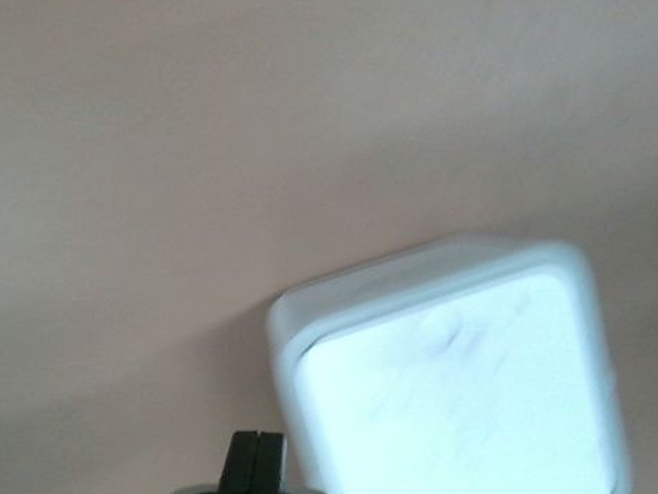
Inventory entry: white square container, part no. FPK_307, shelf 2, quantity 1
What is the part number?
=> The part number is FPK_307.
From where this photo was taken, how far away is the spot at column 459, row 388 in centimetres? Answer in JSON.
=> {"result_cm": 25.5}
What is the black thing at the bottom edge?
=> It looks like the tip of the gripper holding the camera.
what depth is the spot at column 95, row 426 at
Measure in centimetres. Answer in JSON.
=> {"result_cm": 34.3}
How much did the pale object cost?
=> Can't tell from the photo.
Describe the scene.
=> A white, box-like object with rounded corners sits at the lower right on a plain beige-brown surface, its broad face brightly lit. Dark gripper tips poke in at the bottom edge. The picture is blurry, with soft shadows on the surface.
